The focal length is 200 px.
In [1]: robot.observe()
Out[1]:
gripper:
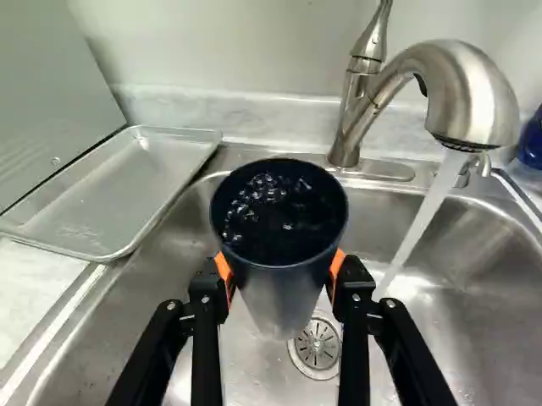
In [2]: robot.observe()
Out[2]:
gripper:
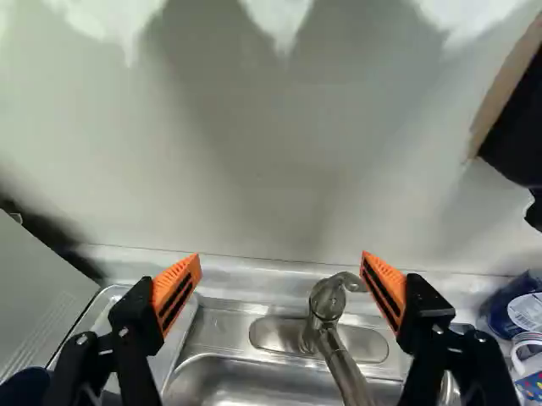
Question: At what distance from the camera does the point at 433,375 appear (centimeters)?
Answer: 8.4

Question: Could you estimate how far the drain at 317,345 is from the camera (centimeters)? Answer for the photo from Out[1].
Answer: 38.1

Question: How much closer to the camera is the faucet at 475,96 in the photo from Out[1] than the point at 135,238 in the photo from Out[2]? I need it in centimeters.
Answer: 30.0

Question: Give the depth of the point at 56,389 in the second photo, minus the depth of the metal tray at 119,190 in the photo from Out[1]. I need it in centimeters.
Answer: -27.4

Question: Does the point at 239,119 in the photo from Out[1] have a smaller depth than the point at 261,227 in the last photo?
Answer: no

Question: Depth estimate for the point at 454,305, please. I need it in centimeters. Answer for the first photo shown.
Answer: 37.2

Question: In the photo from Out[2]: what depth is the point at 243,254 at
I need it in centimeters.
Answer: 41.2

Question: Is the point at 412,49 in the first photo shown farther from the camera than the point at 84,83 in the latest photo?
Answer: no

